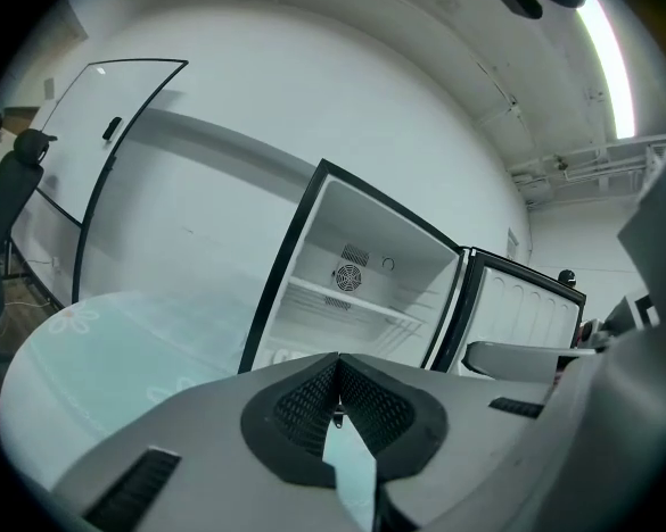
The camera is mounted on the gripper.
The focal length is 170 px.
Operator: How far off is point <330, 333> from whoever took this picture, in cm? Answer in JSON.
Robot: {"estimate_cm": 50.4}
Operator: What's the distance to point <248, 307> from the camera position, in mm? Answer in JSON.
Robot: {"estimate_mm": 784}
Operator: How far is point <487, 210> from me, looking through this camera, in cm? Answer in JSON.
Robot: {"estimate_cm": 115.7}
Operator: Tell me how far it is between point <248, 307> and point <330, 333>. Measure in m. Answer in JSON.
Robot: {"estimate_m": 0.491}
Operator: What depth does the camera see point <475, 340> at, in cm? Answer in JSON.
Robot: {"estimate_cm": 29.7}
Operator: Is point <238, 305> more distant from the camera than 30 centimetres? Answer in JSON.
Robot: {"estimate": true}
